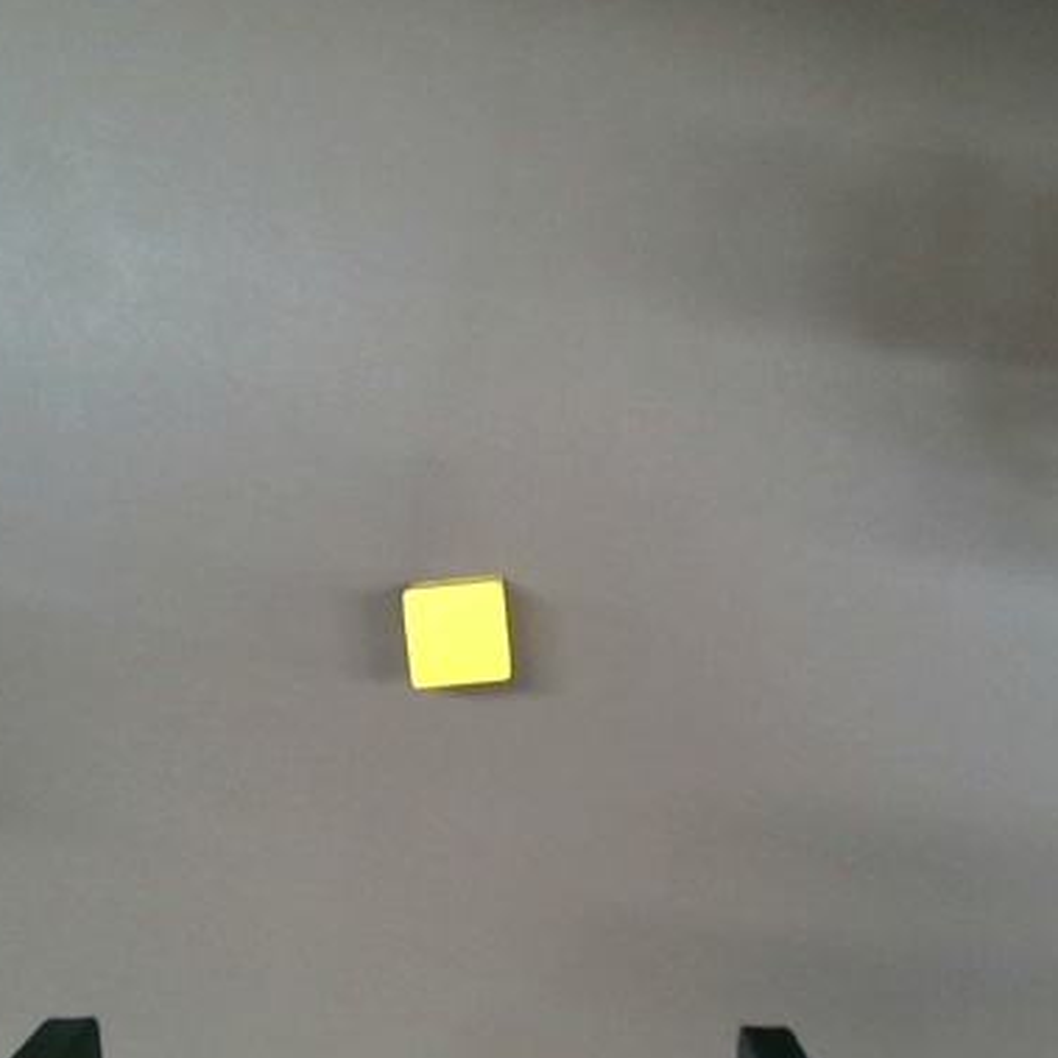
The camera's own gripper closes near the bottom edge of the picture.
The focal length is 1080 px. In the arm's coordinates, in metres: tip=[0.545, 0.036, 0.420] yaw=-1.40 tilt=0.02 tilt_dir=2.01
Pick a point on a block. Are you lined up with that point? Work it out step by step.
Block: at (459, 643)
Spot straight below the gripper: (492, 674)
Gap right in the picture: about -0.015 m
Gap up in the picture: about 0.022 m
Picture right, in the arm's axes = (cos(yaw), sin(yaw)) = (cos(-1.40), sin(-1.40)) = (0.170, -0.985)
Picture up, in the arm's axes = (-sin(yaw), cos(yaw)) = (0.985, 0.170)
Move = gap right * picture right + gap up * picture up = -0.015 * (0.170, -0.985) + 0.022 * (0.985, 0.170) = (0.019, 0.019) m
New position = tip + move = (0.545, 0.036) + (0.019, 0.019) = (0.564, 0.055) m
Distance to move = sqrt(0.019^2 + 0.019^2) = 0.027 m
Lined up (within 0.02 m)? 0.027 >= 0.02, so no
